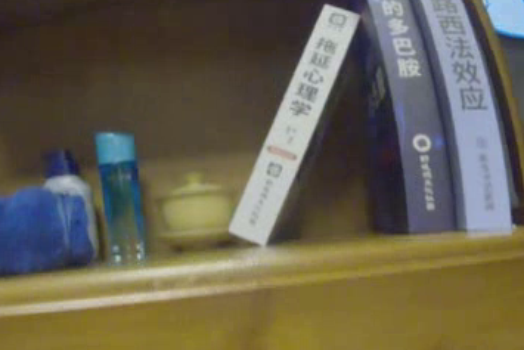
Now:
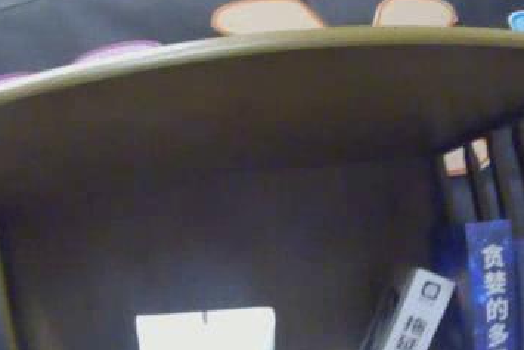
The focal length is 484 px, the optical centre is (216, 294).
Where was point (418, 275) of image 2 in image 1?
[325, 10]
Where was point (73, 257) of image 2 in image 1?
[22, 66]
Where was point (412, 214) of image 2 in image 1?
hidden
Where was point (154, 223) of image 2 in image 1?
[99, 36]
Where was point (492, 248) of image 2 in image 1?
out of view
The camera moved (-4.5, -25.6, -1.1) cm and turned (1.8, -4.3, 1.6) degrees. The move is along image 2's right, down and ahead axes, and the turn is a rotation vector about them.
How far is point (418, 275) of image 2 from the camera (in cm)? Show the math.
In image 1: (325, 10)
Lens distortion: too large to triangulate
Depth by eye ≈ 35.2 cm
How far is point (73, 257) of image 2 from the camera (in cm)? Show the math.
In image 1: (22, 66)
Lens distortion: too large to triangulate
Depth by eye ≈ 54.5 cm
